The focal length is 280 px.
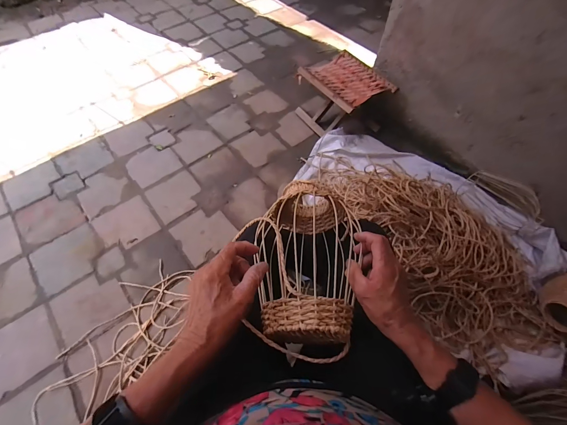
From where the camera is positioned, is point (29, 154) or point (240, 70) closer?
point (29, 154)

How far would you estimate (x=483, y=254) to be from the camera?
90.1 centimetres

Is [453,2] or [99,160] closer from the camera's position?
[453,2]

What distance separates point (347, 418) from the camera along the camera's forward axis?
0.874 feet

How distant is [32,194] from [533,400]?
1.742 metres

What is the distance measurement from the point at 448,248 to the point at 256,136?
2.920 feet

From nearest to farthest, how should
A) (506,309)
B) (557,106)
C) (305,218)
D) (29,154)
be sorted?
(305,218), (557,106), (506,309), (29,154)

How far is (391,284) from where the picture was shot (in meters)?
0.356

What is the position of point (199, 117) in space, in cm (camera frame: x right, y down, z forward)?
(-40.3, -45.7, 132.2)

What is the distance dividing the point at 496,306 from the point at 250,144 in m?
1.078

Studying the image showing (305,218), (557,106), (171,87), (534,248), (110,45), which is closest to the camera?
(305,218)

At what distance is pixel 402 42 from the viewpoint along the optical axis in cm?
103.3

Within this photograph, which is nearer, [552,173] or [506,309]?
[506,309]

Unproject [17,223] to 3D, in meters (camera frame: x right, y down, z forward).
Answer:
(-0.971, 0.040, 1.005)

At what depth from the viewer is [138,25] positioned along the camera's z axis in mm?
1766

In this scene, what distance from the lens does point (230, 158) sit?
1187mm

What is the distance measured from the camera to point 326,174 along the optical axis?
1122 mm

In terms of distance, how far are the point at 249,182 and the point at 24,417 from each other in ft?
3.056

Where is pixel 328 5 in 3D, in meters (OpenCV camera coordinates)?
(0.314, -1.447, 1.920)

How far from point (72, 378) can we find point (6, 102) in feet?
4.607

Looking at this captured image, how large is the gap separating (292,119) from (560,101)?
93.2 centimetres

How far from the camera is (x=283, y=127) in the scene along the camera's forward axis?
1.307 m

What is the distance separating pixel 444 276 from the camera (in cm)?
79.1
